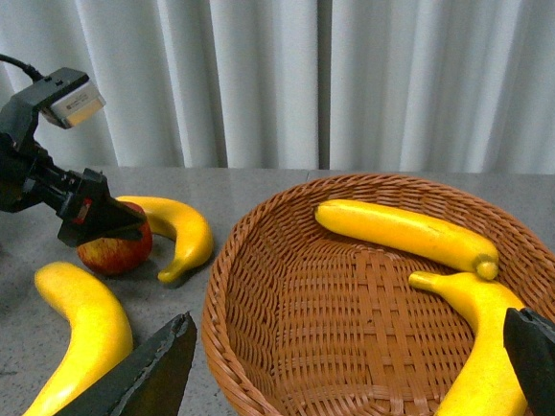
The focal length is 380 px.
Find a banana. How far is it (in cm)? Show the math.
Location: (448, 243)
Edges: (319, 204), (498, 260)
Span in the image = sqrt((498 - 319)**2 + (260 - 204)**2) = 188 px
Physical span ~ 17.7 cm
Depth = focal length * physical span / span in the image = 380 * 17.7 / 188 = 35.8 cm
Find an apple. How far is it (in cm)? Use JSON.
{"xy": [107, 256], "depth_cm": 36.2}
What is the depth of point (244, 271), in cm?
31.2
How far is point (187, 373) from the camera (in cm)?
9.3
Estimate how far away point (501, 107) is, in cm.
58.2
